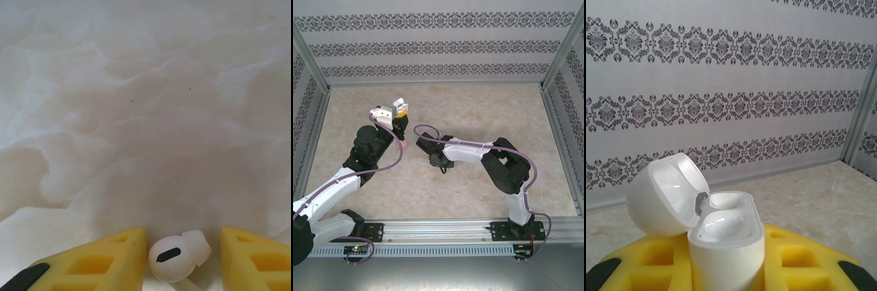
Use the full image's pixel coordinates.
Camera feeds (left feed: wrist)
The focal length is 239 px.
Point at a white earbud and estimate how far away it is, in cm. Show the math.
Location: (170, 258)
Opposite edges: (150, 248), (201, 264)
Apparent span = √((201 − 150)² + (264 − 248)²) = 53 px
Actual span ≈ 2.0 cm
Depth = focal length × actual span ÷ apparent span = 239 × 2.0 ÷ 53 = 9.0 cm
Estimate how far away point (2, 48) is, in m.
0.085
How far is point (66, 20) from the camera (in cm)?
8.4
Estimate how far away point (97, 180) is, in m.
0.091
